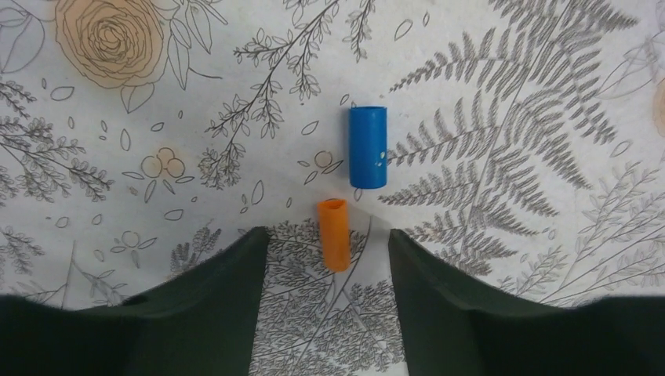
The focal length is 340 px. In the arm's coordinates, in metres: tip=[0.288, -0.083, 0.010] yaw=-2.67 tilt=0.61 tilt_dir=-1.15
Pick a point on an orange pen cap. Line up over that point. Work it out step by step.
Orange pen cap: pixel (333, 215)
Spot straight below the gripper: (329, 233)
Gap right in the image ≈ 0.002 m
Gap up in the image ≈ 0.011 m
Image right, in the arm's axes = (cos(yaw), sin(yaw)) = (cos(-2.67), sin(-2.67)) = (-0.891, -0.454)
Image up, in the arm's axes = (-sin(yaw), cos(yaw)) = (0.454, -0.891)
Move = gap right × image right + gap up × image up = 0.002 × (-0.891, -0.454) + 0.011 × (0.454, -0.891) = (0.003, -0.011) m
Target = tip + move = (0.288, -0.083) + (0.003, -0.011) = (0.291, -0.094) m
Length of the move = √(0.003² + (-0.011)²) = 0.011 m
Lined up before moving (within 0.02 m)? 0.011 < 0.02, so yes
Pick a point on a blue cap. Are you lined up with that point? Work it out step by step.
Blue cap: pixel (368, 124)
Spot straight below the gripper: (329, 233)
Gap right in the image ≈ 0.015 m
Gap up in the image ≈ 0.049 m
Image right, in the arm's axes = (cos(yaw), sin(yaw)) = (cos(-2.67), sin(-2.67)) = (-0.891, -0.454)
Image up, in the arm's axes = (-sin(yaw), cos(yaw)) = (0.454, -0.891)
Move = gap right × image right + gap up × image up = 0.015 × (-0.891, -0.454) + 0.049 × (0.454, -0.891) = (0.009, -0.050) m
Target = tip + move = (0.288, -0.083) + (0.009, -0.050) = (0.297, -0.133) m
Length of the move = √(0.009² + (-0.050)²) = 0.051 m
Lined up (within 0.02 m)? 0.051 ≥ 0.02, so no
